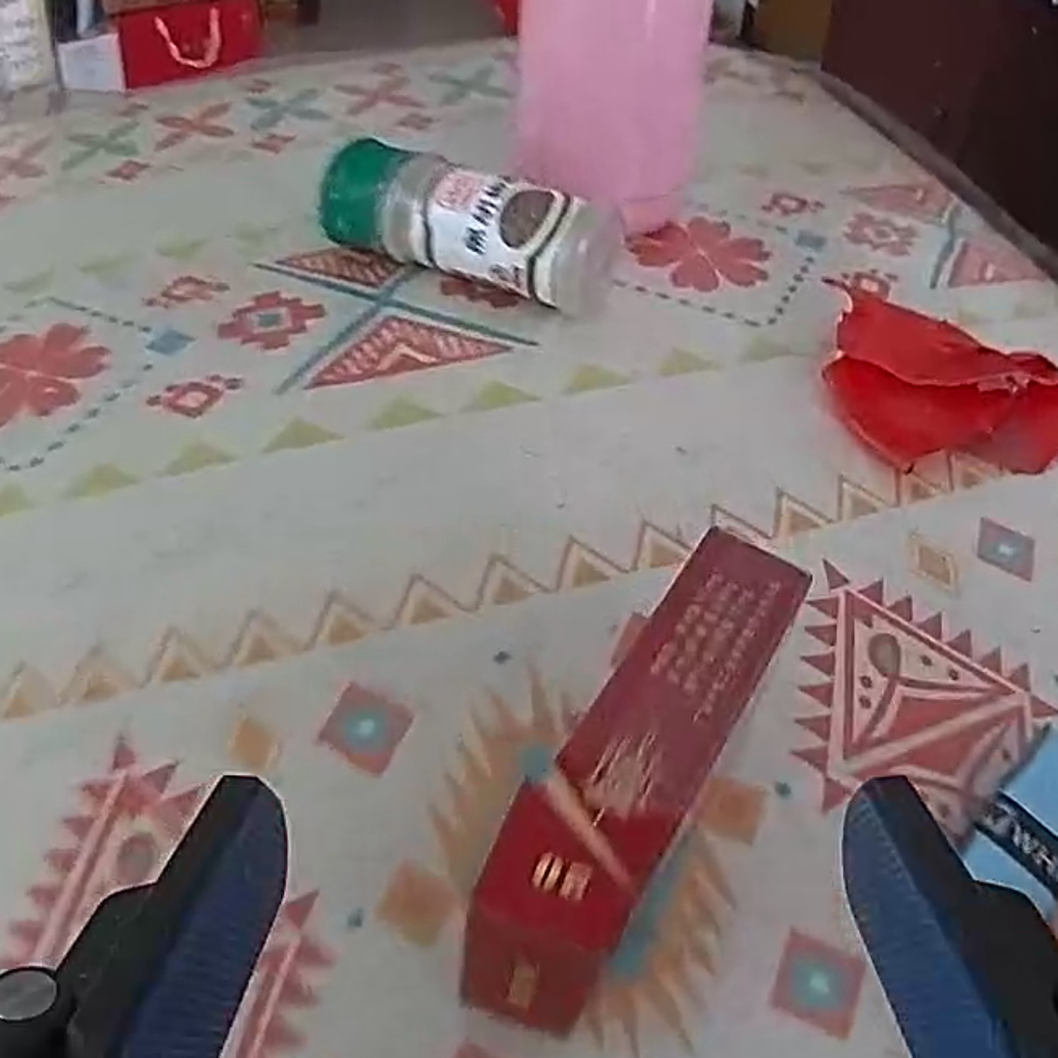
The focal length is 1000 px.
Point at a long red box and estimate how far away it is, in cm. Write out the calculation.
Location: (629, 780)
Endpoints: (562, 746), (687, 814)
Apparent size = sqrt((687 - 562)^2 + (814 - 746)^2) = 142 px
True size: about 2.3 cm
Distance from the camera = focal length * true size / apparent size = 1000 * 2.3 / 142 = 16.2 cm
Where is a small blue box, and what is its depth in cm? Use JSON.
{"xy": [1039, 832], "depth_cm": 19.2}
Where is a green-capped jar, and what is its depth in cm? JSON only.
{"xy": [467, 225], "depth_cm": 31.2}
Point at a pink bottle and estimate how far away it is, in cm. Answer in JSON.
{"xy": [611, 5], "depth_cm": 29.7}
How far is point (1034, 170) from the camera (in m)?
1.38
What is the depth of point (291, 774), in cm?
21.1
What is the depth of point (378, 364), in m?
0.31
